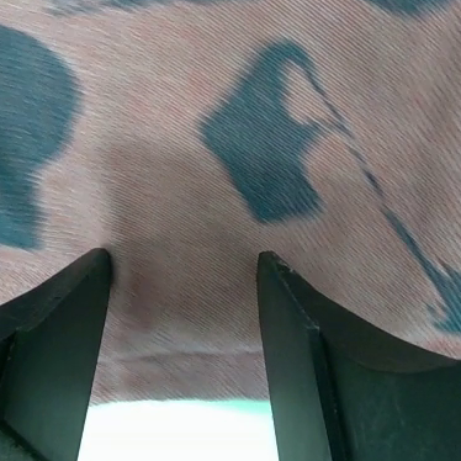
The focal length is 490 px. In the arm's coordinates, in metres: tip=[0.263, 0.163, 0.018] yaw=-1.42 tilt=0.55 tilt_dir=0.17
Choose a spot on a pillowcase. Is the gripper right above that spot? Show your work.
Pillowcase: pixel (164, 56)
Going straight down, the gripper lands at: (181, 261)
Error right in the image ≈ -0.004 m
Error up in the image ≈ 0.061 m
Image right, in the arm's axes = (cos(yaw), sin(yaw)) = (cos(-1.42), sin(-1.42)) = (0.150, -0.989)
Image up, in the arm's axes = (-sin(yaw), cos(yaw)) = (0.989, 0.150)
Move = error right * image right + error up * image up = -0.004 * (0.150, -0.989) + 0.061 * (0.989, 0.150) = (0.060, 0.013) m
Goal = tip + move = (0.263, 0.163) + (0.060, 0.013) = (0.323, 0.176) m
Distance to move = sqrt(0.060^2 + 0.013^2) = 0.061 m
Lined up (within 0.02 m)? 0.061 >= 0.02, so no
